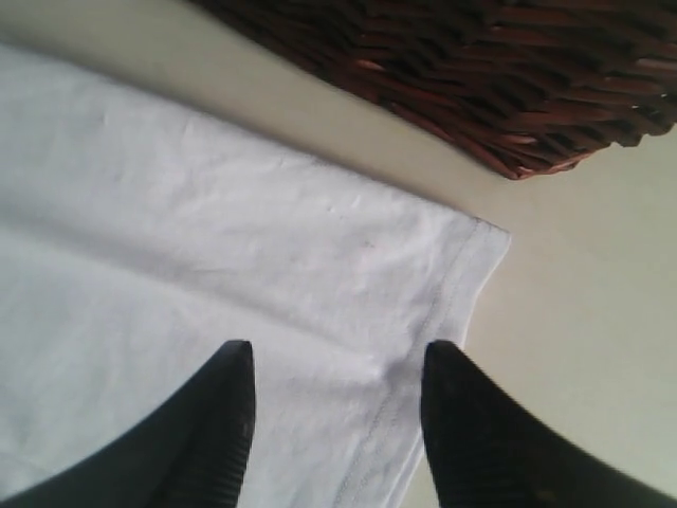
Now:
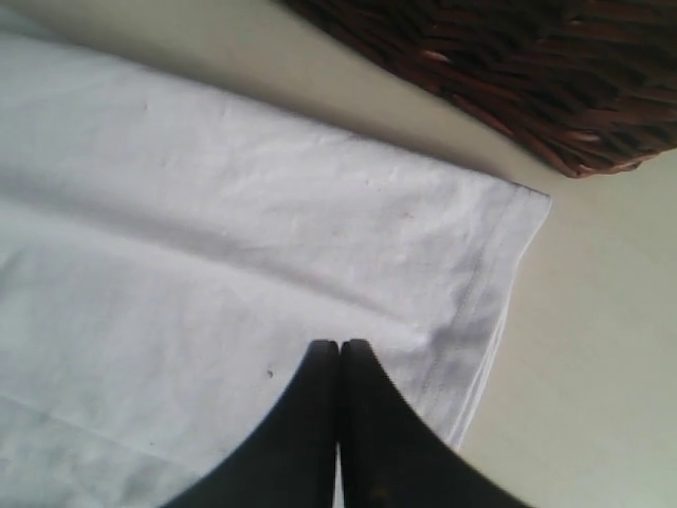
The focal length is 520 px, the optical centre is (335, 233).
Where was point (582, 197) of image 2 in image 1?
[524, 198]
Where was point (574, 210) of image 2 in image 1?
[518, 211]
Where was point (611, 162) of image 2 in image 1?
[549, 163]
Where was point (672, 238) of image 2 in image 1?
[614, 234]
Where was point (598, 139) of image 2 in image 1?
[533, 140]
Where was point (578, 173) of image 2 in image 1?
[518, 174]
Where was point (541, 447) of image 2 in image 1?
hidden
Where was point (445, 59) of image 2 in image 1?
[380, 68]
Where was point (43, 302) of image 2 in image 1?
out of view
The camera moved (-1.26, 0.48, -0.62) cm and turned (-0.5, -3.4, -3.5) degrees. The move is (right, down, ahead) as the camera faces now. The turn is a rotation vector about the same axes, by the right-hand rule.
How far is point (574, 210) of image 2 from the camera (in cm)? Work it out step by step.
In image 1: (518, 211)
Lens distortion: small
Corrected for the turn = (518, 211) rotated by (0.5, 3.4, 3.5) degrees = (555, 218)
Disparity in x = 555 - 574 = -19 px
Pixels from centre = 555 - 335 = 220 px
Depth = (focal length * move right - pixels from centre * move ahead) / disparity = (520 * (-1.26) - 220 * (-0.62)) / (-19) = (-655.2 - (-136.4)) / (-19) = -518.8 / (-19) = 27.3 cm
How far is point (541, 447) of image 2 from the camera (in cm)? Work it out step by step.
In image 1: hidden, so can't triangulate
Depth ~ 26.1 cm
